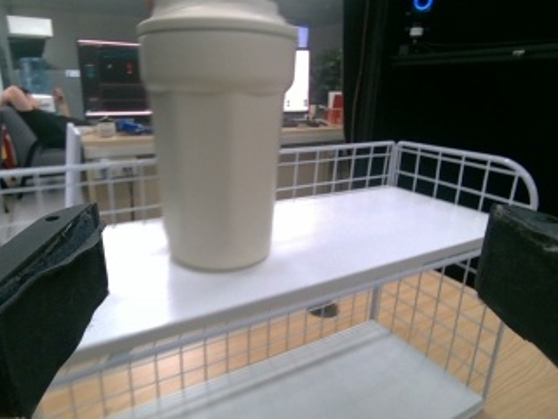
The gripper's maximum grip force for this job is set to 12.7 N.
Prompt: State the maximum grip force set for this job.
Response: 12.7 N

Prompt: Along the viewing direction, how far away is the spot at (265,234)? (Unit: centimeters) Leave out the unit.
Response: 24.6

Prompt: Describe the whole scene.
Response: A cream-coloured cup stands on the top shelf of a white wire-sided cart, with dark gripper fingers at the left and right edges of the view. A lower shelf and a wood-look floor are visible below. In the background there are desks with screens, and a person is partly visible at the left.

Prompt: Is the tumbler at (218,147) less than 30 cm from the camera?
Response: yes

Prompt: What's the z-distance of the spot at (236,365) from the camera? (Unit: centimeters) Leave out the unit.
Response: 42.9

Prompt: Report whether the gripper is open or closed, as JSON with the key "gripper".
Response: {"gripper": "open"}

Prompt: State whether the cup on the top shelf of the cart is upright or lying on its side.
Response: Upright

